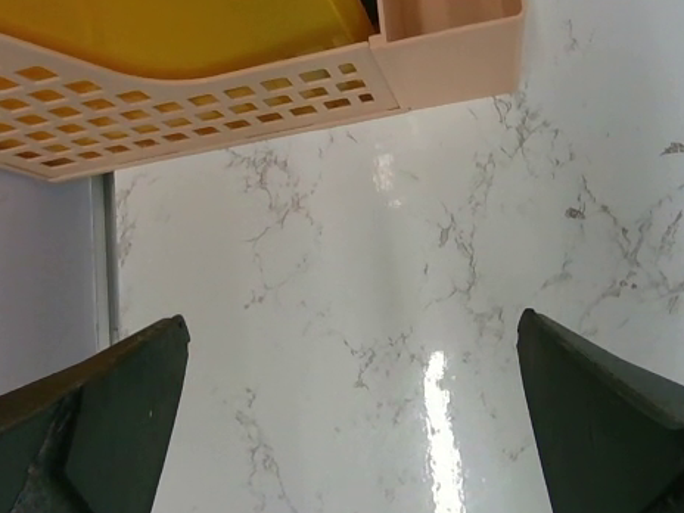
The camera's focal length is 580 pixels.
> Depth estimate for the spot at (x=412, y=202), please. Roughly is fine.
34 cm
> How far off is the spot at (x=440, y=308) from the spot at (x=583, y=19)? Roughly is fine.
18 cm
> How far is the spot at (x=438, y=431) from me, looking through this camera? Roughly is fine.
33 cm
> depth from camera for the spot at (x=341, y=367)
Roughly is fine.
34 cm
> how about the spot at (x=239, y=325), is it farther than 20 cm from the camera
yes
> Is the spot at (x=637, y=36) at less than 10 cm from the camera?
no
